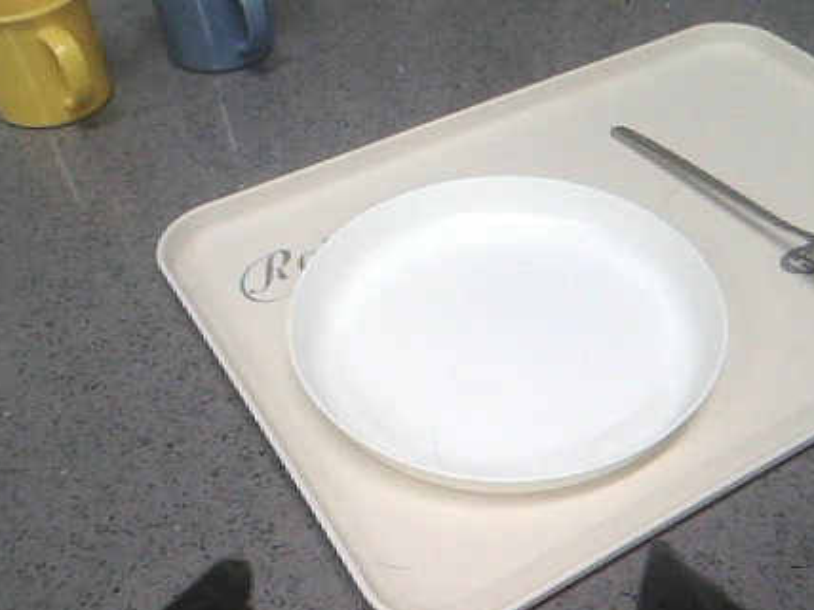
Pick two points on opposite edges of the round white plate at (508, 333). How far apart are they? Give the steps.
Physical span ~ 18.0 cm
Edges: (290, 334), (725, 334)
Span in pixels = 725 - 290 = 435 px
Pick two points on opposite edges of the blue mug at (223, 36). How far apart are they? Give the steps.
Physical span ~ 6.5 cm
Edges: (164, 36), (272, 36)
Span in pixels = 272 - 164 = 108 px
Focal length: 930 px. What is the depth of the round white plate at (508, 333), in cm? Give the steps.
Distance = focal length * physical span / span in pixels = 930 * 18.0 / 435 = 38.5 cm
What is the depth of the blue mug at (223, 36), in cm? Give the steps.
Distance = focal length * physical span / span in pixels = 930 * 6.5 / 108 = 56.0 cm
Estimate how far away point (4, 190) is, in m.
0.489
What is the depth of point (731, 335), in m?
0.401
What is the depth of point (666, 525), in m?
0.337
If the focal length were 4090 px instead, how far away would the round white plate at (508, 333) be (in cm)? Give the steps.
Distance = focal length * physical span / span in pixels = 4090 * 18.0 / 435 = 169.2 cm
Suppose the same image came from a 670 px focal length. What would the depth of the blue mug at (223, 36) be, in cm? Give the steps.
Distance = focal length * physical span / span in pixels = 670 * 6.5 / 108 = 40.3 cm
